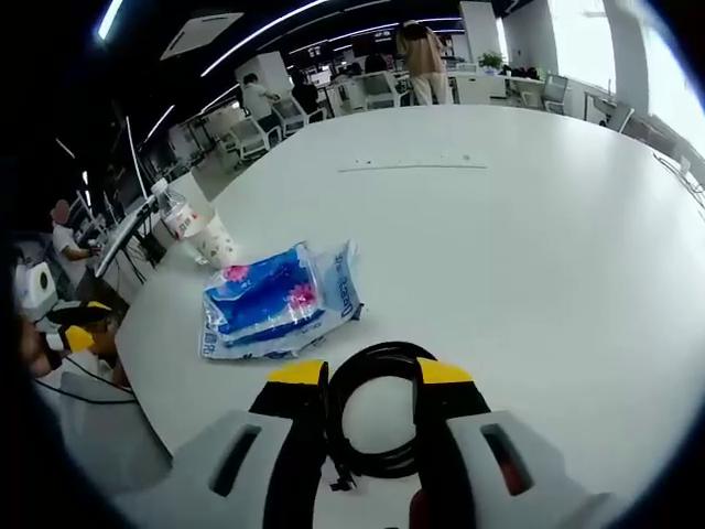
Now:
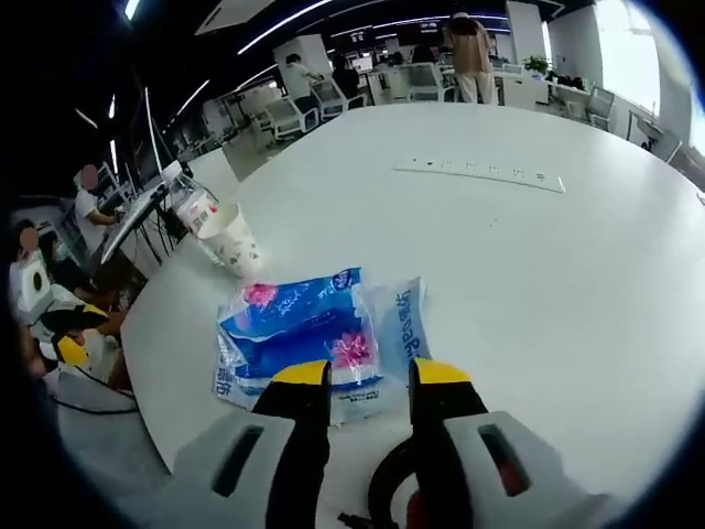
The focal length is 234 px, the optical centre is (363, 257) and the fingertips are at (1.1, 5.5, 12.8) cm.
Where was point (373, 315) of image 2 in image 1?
[317, 271]
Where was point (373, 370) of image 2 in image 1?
[317, 307]
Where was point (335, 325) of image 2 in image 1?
[288, 279]
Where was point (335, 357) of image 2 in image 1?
[289, 303]
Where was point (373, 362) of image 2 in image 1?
[317, 302]
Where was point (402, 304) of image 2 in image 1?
[339, 262]
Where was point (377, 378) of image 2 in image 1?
[320, 312]
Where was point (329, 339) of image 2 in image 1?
[285, 291]
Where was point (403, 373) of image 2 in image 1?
[339, 307]
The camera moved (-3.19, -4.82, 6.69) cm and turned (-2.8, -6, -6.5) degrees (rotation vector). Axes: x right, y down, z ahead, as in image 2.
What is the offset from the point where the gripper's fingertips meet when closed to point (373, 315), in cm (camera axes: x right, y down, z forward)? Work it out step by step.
Same point in image 1: (317, 271)
Lens distortion: small
With the camera's turn undone = (317, 271) rotated by (2.8, 6, 6.5) degrees = (341, 256)
Shift in y = 256 - 315 = -59 px
Pixels from centre = 256 - 257 = -1 px
Depth = (focal length × move down - pixels from centre × move ahead) / shift = (234 × (-4.82) - (-1) × 6.69) / (-59) = (-1127.88 - (-6.69)) / (-59) = -1121.19 / (-59) = 19.0 cm
Right of the camera = (x - centre x) × depth / focal length = (373 - 363) × 19.0 / 234 = 0.8 cm
Down from the camera = (y - centre y) × depth / focal length = (315 - 257) × 19.0 / 234 = 4.7 cm
From the fingertips = (right, down, depth) - fingertips = (0.8, 4.7, 19.0) - (1.1, 5.5, 12.8) = (-0.3, -0.8, 6.2) cm
Between the fingers? no
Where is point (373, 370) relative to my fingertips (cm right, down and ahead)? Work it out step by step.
Same point in image 1: (317, 307)
Lens distortion: too large to triangulate
Depth by eye ≈ 15.1 cm
Right of the camera ≈ 0.7 cm
Down from the camera ≈ 8.0 cm
From the fingertips = (right, down, depth) - fingertips = (0.7, 8.0, 15.1) - (1.1, 5.5, 12.8) = (-0.4, 2.5, 2.3) cm
Between the fingers? no
